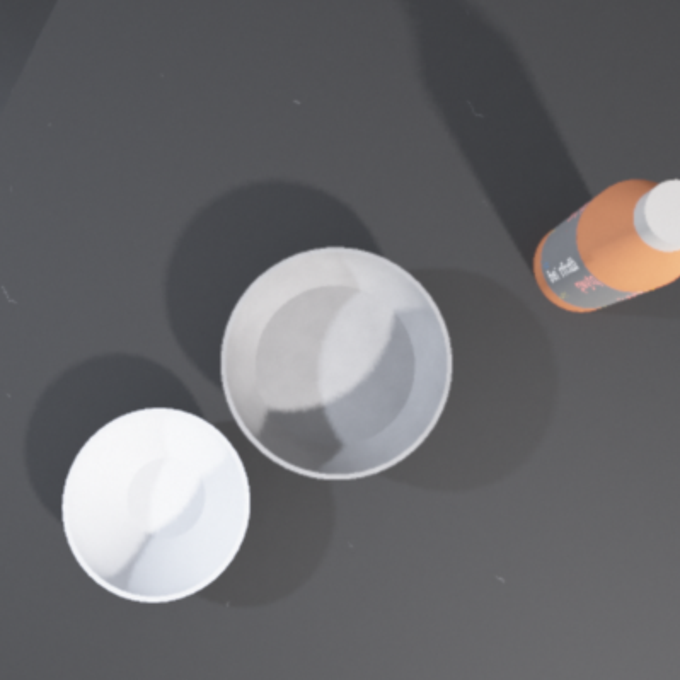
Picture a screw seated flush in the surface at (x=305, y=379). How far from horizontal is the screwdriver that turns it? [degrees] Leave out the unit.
90

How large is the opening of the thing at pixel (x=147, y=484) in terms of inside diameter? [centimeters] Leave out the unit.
10

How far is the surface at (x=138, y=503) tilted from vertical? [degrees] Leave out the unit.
90

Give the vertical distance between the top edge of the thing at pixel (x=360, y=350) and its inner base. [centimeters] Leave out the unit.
3

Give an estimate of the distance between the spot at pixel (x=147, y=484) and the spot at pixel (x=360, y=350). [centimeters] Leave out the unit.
15

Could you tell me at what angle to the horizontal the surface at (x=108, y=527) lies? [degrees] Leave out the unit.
39

